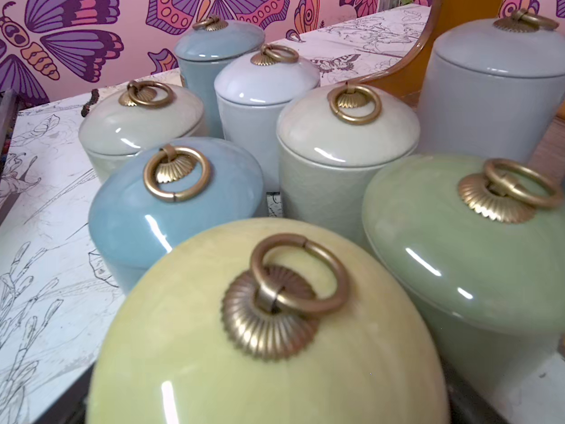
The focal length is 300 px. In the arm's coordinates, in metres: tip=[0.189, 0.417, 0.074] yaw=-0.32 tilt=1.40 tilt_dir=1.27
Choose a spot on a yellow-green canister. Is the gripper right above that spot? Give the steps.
Yellow-green canister: at (263, 356)
Spot straight below the gripper: (269, 349)
Error right in the image ≈ 0.002 m
Error up in the image ≈ -0.020 m
Image right, in the arm's axes = (cos(yaw), sin(yaw)) = (cos(-0.32), sin(-0.32)) = (0.949, -0.315)
Image up, in the arm's axes = (-sin(yaw), cos(yaw)) = (0.315, 0.949)
Move = error right × image right + error up × image up = 0.002 × (0.949, -0.315) + (-0.020) × (0.315, 0.949) = (-0.004, -0.020) m
Goal = tip + move = (0.189, 0.417) + (-0.004, -0.020) = (0.185, 0.397) m
Distance to move = √((-0.004)² + (-0.020)²) = 0.02040 m
Lined up (within 0.02 m)? 0.02040 ≥ 0.02, so no
